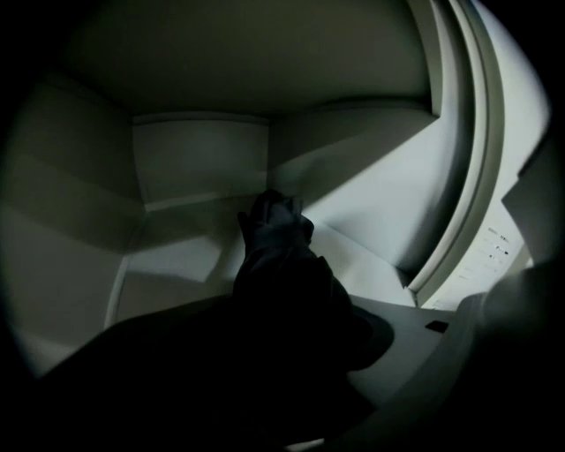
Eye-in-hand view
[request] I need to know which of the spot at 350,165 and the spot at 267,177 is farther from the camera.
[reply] the spot at 267,177
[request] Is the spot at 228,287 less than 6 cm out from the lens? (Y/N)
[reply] N
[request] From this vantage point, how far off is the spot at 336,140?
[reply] roughly 17.6 cm
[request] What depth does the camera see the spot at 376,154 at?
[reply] roughly 13.6 cm
